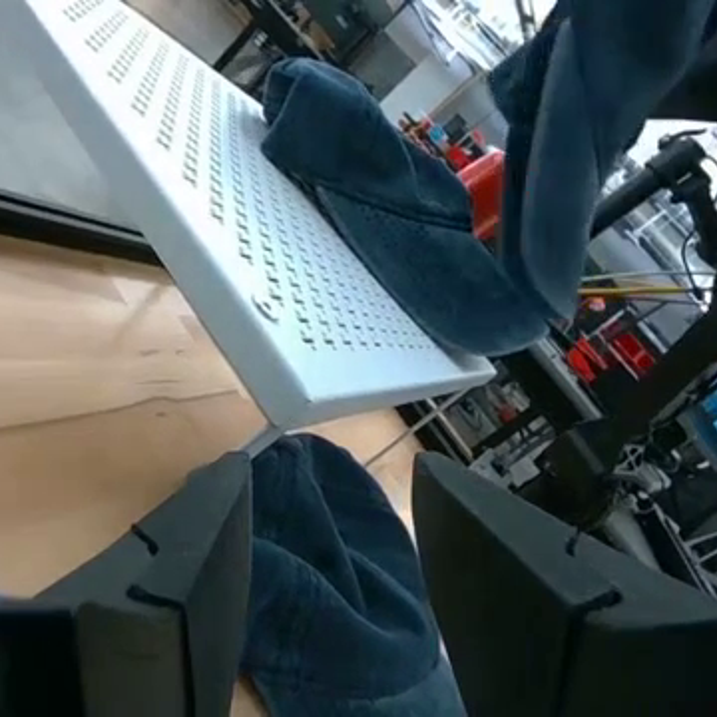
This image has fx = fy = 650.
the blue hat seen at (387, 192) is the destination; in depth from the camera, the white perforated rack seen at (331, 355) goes farther
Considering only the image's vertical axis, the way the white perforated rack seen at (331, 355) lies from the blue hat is down.
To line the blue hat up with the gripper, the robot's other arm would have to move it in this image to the left.
